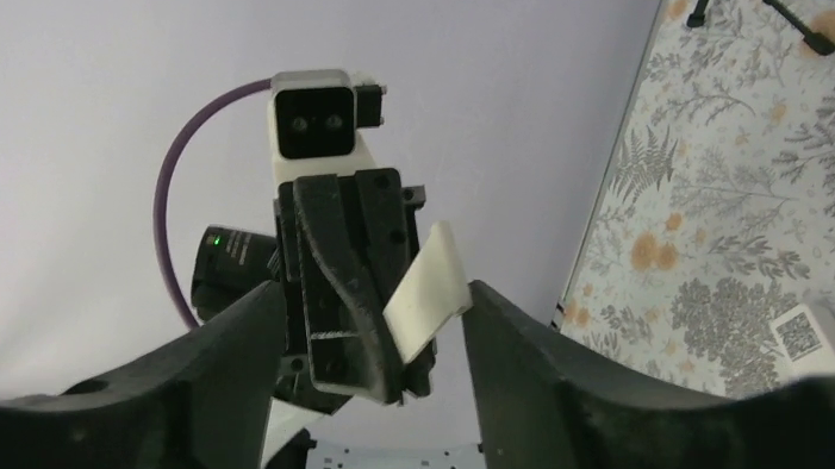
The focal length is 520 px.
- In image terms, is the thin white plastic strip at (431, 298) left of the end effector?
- no
